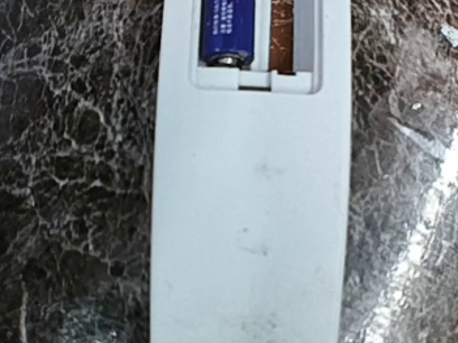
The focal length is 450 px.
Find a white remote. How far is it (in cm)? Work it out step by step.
Position in the image: (245, 245)
Edge pixels: (151, 215), (348, 221)
Apparent size = √((348 - 151)² + (221 - 215)²) = 197 px
Actual size ≈ 3.5 cm
Distance = focal length × actual size / apparent size = 450 × 3.5 / 197 = 8.0 cm
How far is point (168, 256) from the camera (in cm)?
7.8
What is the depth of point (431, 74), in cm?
9.8
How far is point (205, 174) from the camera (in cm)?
7.6
